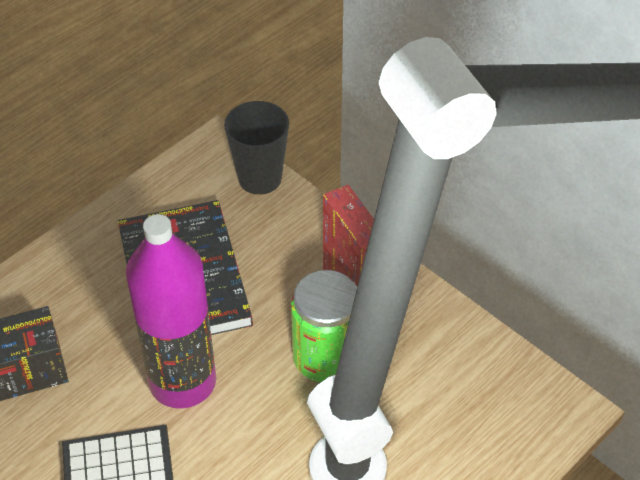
Query: the depth at the bottle @ [171, 316]?
Result: 1.38 meters
Query: Estimate how far from the lens the surface at [293, 149] is.
Result: 2.72 meters
Query: Camera distance of the jar @ [320, 322]?
Result: 1.45 meters
Query: If you measured straight from the cup @ [257, 129] to the jar @ [320, 322] with a ruler, what would you get?
Result: 0.41 meters
Query: Tell me how far into the scene the surface at [104, 283] sits, measured from the camera.
Result: 1.66 meters
